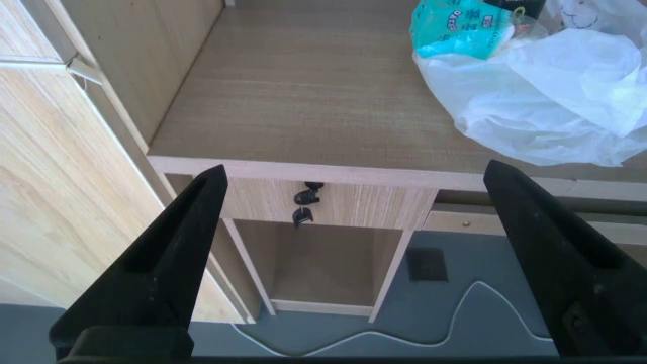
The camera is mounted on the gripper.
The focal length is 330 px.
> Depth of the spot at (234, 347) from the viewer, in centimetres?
84.8
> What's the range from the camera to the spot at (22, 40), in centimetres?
23.2
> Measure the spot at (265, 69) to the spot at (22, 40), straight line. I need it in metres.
0.241
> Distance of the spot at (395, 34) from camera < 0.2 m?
no
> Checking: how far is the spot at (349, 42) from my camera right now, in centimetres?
45.9
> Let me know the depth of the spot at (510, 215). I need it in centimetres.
11.2
